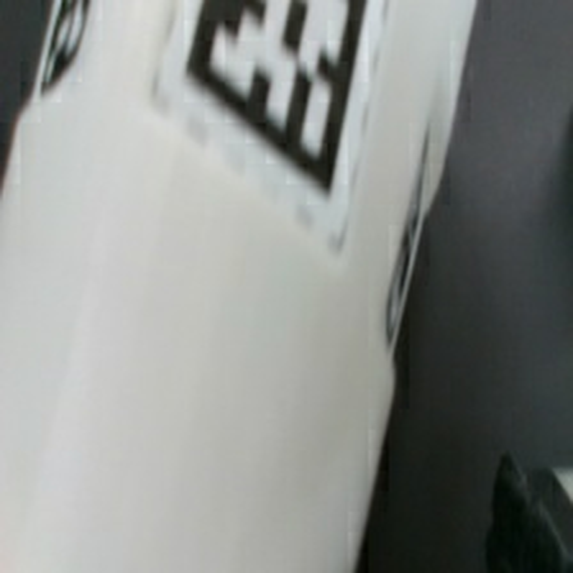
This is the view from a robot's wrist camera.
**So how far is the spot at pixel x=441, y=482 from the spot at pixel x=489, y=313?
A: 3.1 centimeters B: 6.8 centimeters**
A

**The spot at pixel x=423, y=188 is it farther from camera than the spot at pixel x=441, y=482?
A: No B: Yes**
A

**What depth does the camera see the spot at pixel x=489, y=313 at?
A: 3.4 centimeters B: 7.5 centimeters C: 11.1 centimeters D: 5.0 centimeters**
C

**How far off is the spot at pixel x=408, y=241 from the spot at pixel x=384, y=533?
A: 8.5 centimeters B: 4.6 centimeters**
B

